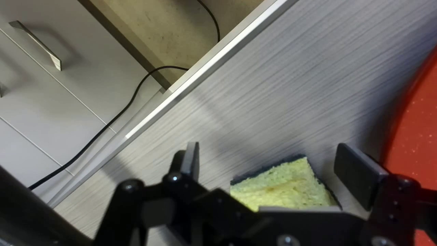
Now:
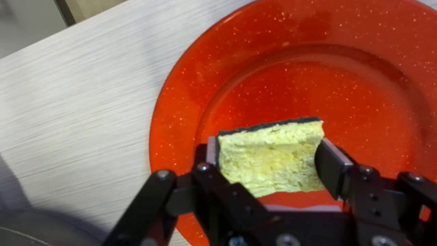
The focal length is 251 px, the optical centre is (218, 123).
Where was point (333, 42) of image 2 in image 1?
out of view
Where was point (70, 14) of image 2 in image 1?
[119, 33]
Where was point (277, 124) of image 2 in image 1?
moved
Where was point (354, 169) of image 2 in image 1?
on the gripper
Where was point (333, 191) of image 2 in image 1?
on the gripper
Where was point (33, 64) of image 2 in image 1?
[193, 115]
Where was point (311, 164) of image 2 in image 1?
moved
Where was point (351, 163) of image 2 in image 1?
on the gripper
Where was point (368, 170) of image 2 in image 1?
on the gripper
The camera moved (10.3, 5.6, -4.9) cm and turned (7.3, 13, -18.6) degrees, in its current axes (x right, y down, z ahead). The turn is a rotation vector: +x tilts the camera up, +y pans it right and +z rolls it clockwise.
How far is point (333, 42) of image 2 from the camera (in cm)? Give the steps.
Same point in image 1: out of view, so can't triangulate
Depth ≈ 17.4 cm
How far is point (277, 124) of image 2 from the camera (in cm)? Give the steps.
Same point in image 1: it moved, so can't triangulate
Depth ≈ 15.0 cm
